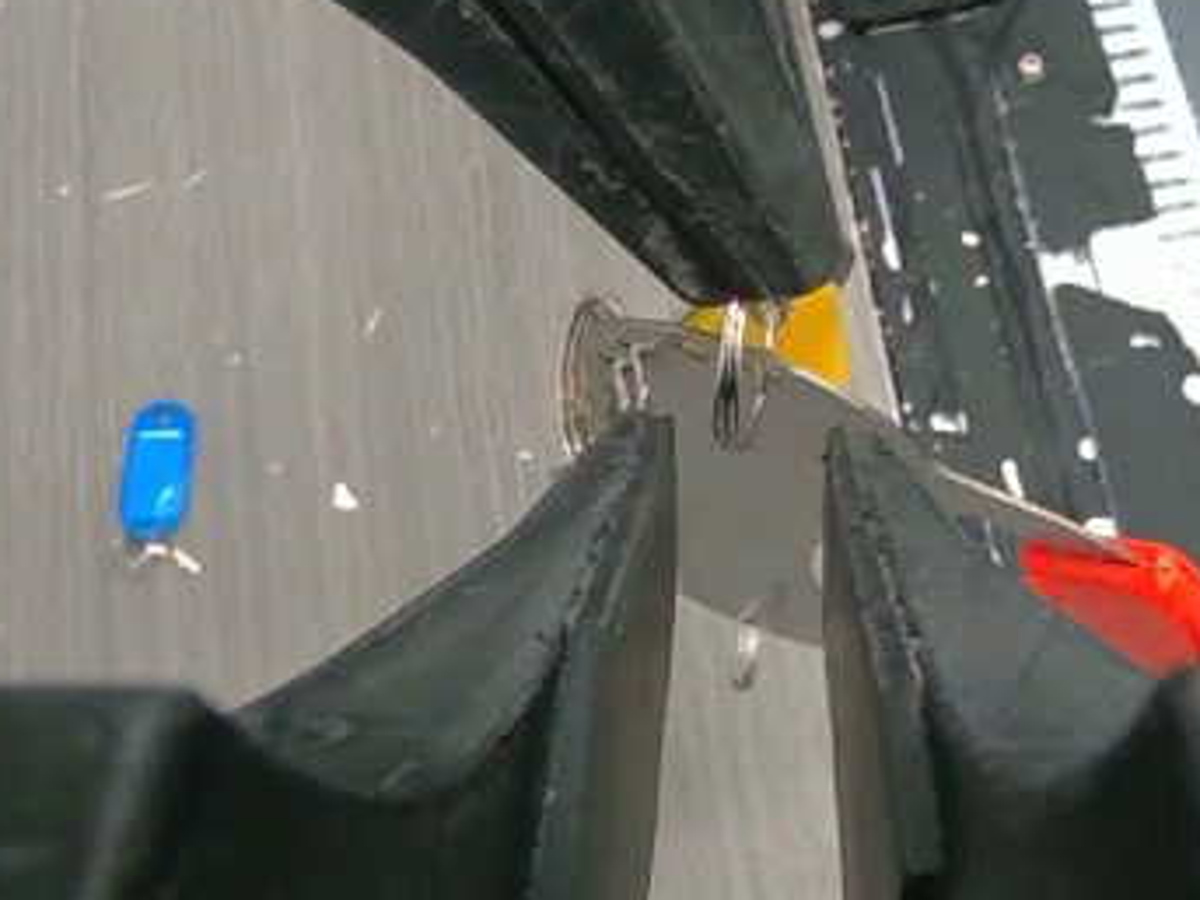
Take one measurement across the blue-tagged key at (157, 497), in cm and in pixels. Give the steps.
Real span ≈ 5.2 cm
Endpoints: (155, 404), (159, 555)
Apparent span = √((159 - 155)² + (555 - 404)²) = 151 px
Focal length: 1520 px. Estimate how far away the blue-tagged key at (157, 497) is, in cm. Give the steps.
Depth = focal length × real span / apparent span = 1520 × 5.2 / 151 = 52.3 cm
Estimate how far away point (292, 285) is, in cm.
54.9
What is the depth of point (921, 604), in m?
0.10
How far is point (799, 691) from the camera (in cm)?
48.2
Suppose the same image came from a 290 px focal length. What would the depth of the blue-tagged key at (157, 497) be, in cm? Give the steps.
Depth = focal length × real span / apparent span = 290 × 5.2 / 151 = 10.0 cm
